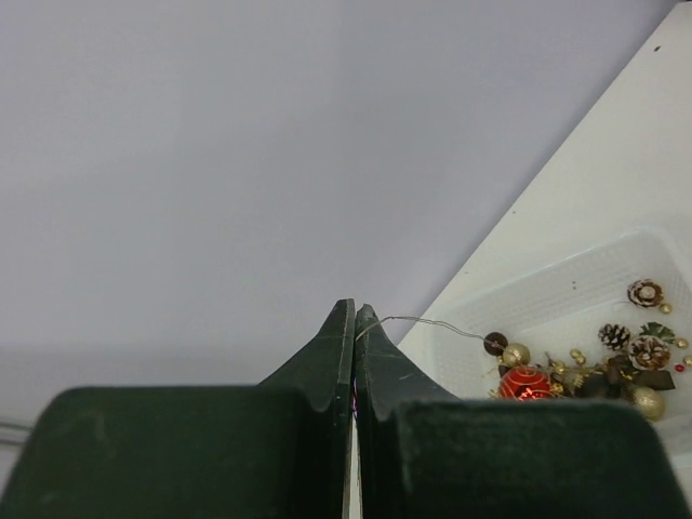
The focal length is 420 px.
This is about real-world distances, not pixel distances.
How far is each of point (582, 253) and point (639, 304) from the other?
9.8cm

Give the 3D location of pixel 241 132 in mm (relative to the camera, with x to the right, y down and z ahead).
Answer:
(-142, -165, 544)

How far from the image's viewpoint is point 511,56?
0.659 meters

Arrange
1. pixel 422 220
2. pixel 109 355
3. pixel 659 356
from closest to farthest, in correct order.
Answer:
pixel 659 356 → pixel 109 355 → pixel 422 220

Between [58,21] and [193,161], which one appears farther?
[193,161]

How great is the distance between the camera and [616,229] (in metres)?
0.631

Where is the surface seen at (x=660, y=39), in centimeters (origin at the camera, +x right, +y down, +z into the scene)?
(53.6, -38.3, 72.6)

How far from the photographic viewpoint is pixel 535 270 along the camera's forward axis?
57.9 cm

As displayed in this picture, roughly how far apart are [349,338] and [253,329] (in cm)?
60.2

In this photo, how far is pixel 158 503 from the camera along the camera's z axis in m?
0.029

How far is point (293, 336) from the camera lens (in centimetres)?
72.3

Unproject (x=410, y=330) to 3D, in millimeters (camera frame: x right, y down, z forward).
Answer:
(114, 136, 822)

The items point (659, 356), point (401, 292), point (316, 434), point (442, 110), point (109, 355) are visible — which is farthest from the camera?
point (401, 292)

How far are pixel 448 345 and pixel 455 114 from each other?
0.364m

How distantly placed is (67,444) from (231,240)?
59.0 cm

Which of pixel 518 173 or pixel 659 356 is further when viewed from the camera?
pixel 518 173

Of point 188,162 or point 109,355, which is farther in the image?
point 109,355

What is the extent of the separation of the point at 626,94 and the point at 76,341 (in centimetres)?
95.1

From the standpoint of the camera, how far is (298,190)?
24.05 inches

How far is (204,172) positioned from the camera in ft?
1.790

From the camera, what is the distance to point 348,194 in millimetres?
647

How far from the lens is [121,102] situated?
475 mm

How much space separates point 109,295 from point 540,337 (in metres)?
0.614
